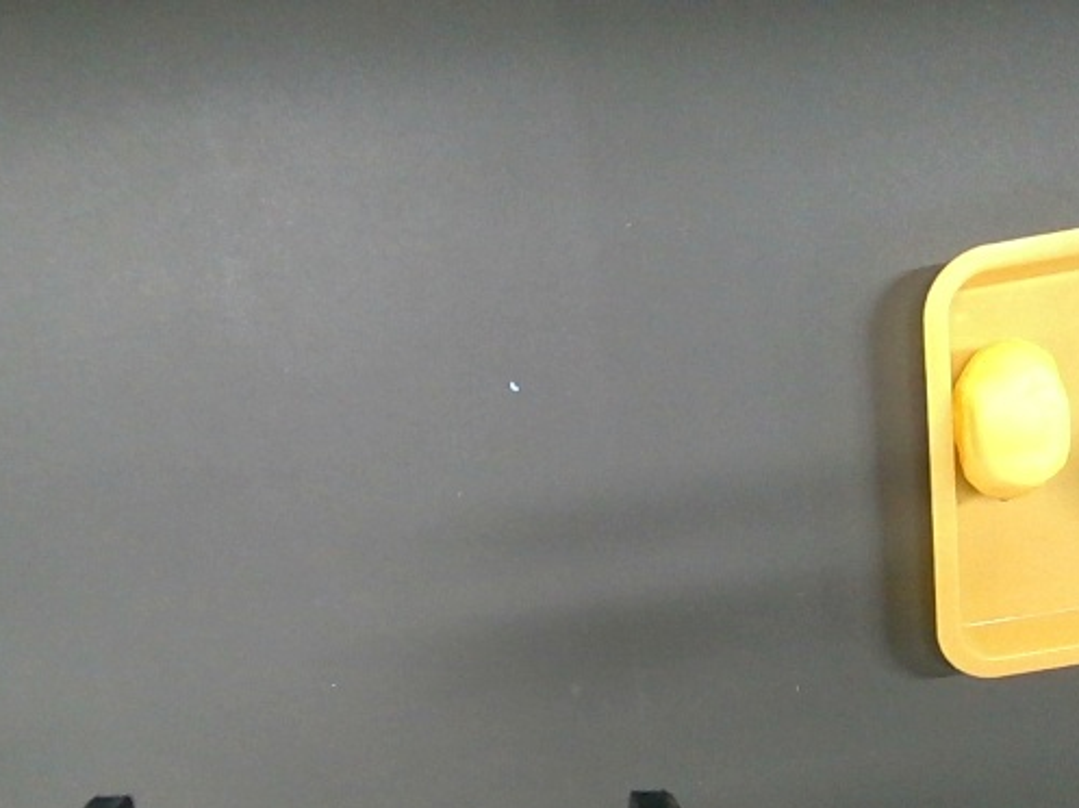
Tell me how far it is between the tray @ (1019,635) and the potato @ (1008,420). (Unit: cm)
Roughly 15.4 centimeters.
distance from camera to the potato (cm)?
Roughly 47.0 centimeters.
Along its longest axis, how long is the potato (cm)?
Roughly 9.1 centimeters.
